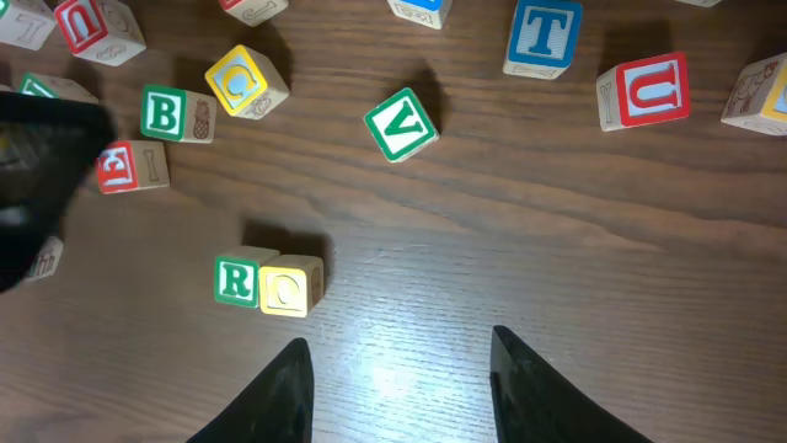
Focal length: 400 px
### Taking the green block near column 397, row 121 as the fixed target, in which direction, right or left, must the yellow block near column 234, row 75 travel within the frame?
right

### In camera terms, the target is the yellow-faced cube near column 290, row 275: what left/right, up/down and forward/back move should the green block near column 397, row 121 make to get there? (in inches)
left 2.5 / down 3.3 / forward 1.0

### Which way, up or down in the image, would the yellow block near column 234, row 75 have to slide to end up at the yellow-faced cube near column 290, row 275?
down

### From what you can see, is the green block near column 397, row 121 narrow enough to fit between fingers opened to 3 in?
Yes.

